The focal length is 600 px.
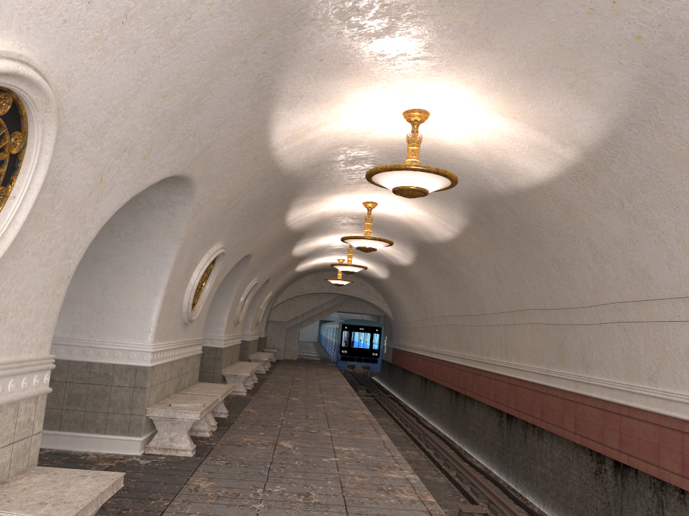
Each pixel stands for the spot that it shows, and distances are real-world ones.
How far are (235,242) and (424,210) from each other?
11.8ft

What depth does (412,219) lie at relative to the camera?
1195 cm

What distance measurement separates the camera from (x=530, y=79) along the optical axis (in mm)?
5303

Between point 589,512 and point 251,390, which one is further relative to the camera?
point 251,390

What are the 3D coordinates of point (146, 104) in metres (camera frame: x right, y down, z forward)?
(-1.28, -0.99, 3.85)

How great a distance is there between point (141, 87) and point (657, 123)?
400 centimetres

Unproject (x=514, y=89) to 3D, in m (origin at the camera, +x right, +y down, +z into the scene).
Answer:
(1.59, -1.58, 5.58)

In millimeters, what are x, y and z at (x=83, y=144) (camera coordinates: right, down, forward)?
(-1531, -668, 3494)

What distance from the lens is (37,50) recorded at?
266 centimetres

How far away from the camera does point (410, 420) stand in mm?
17311

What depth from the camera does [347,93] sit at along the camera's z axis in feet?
19.2

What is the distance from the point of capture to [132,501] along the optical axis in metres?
4.99

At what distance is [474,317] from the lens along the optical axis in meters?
13.4

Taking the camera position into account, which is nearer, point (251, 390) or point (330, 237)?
point (251, 390)

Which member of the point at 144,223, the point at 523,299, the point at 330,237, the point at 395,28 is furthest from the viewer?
the point at 330,237

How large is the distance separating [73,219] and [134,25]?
1401 mm

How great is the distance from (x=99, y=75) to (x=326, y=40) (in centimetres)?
197

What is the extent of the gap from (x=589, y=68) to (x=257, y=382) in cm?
1262

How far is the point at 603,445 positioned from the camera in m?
7.52

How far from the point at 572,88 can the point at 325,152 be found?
3345 millimetres

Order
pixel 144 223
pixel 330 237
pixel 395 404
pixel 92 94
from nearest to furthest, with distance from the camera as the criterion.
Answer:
pixel 92 94, pixel 144 223, pixel 330 237, pixel 395 404

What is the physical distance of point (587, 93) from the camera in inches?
202

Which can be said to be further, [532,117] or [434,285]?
[434,285]
